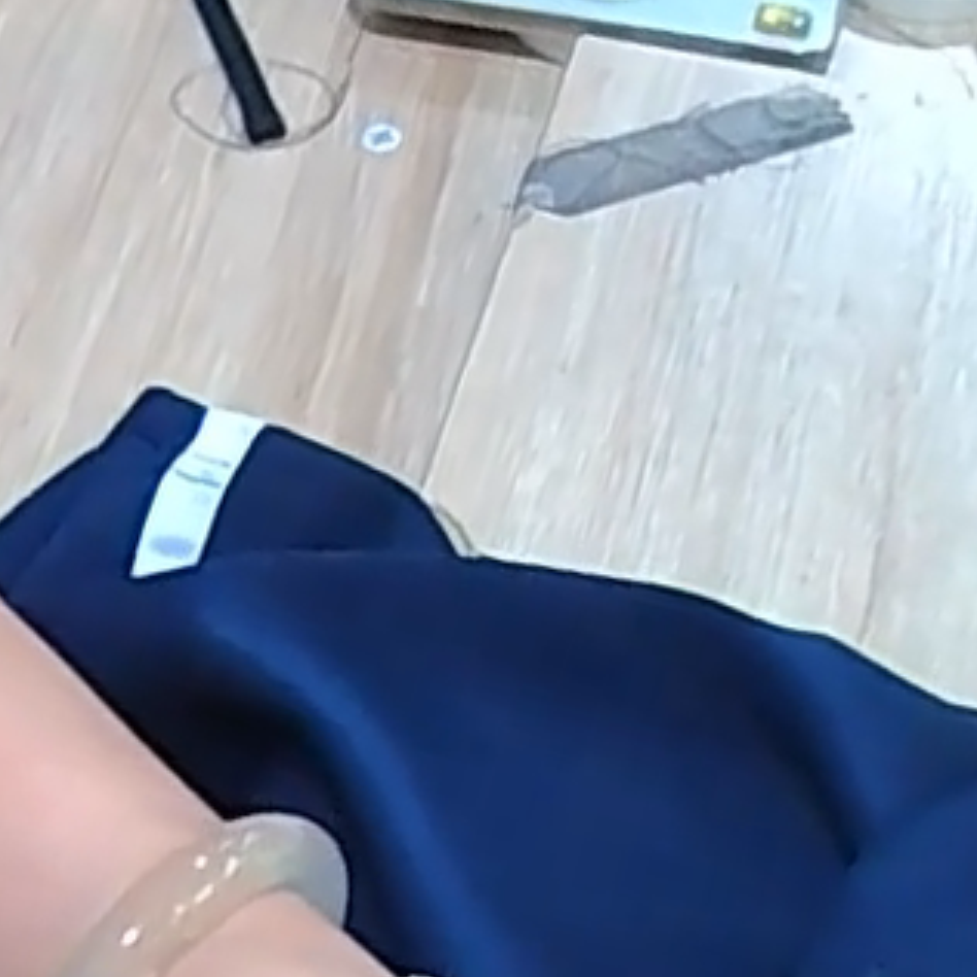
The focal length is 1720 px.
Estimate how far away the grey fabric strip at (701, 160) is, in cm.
49.8
